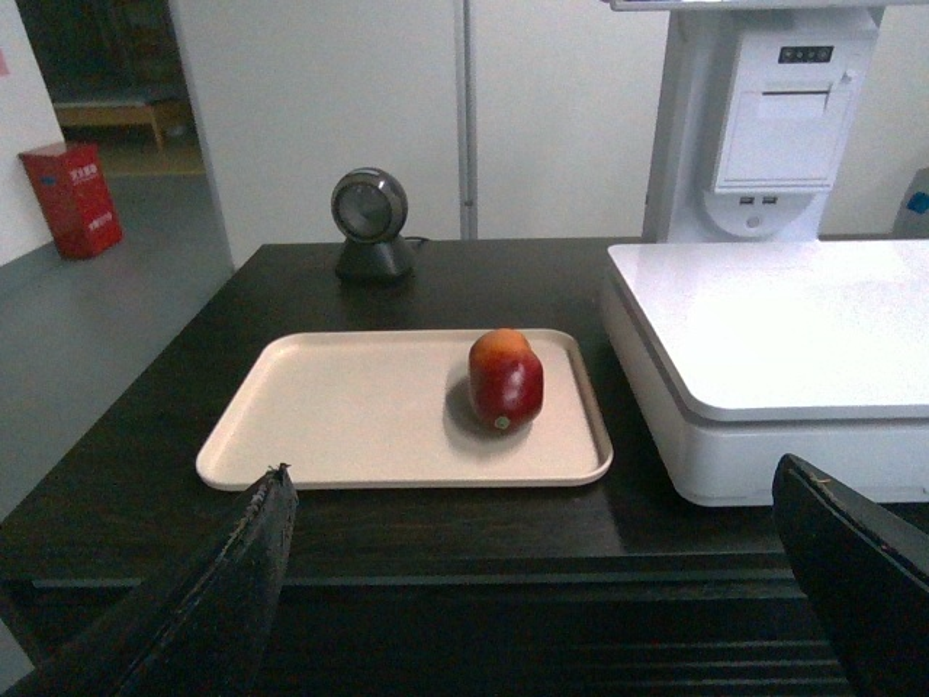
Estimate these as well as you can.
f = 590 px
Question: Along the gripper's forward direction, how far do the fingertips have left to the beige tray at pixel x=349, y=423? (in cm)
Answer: Roughly 30.8 cm.

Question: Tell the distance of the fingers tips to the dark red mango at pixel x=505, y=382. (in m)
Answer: Roughly 0.334 m.

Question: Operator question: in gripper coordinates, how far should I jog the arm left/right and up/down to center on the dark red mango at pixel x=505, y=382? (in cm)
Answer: Shift 1.4 cm right and 16.5 cm down.

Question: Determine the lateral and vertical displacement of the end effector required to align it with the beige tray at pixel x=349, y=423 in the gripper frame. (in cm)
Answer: You'd move 11.1 cm left and 21.5 cm down.

